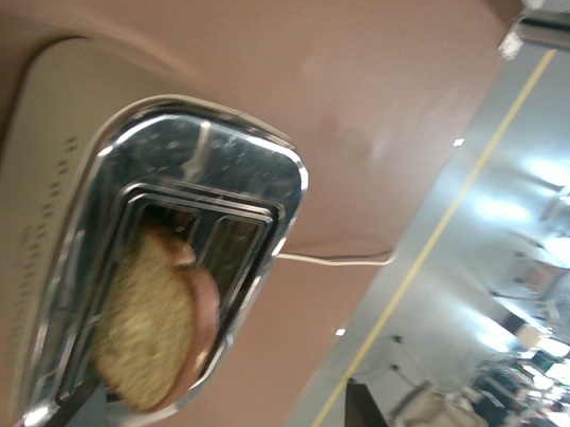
- the bread offset from gripper (L/R): 4.5 cm to the left
- the bread approach-axis distance ahead of gripper: 6.8 cm
- wrist cam up-down from the gripper's centerline to the bread: 0.4 cm up
